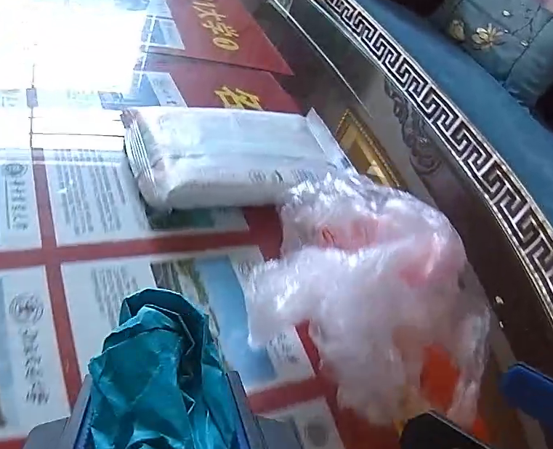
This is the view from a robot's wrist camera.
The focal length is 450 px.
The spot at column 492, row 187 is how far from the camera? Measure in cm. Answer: 75.3 cm
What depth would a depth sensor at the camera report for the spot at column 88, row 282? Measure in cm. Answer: 17.1 cm
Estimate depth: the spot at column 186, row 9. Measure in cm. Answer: 41.7 cm
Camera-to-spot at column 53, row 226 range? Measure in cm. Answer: 18.2 cm
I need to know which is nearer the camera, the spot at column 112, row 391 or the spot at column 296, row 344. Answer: the spot at column 112, row 391
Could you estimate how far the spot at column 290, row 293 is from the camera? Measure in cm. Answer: 15.4 cm
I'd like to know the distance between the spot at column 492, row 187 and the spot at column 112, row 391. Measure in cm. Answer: 80.5 cm
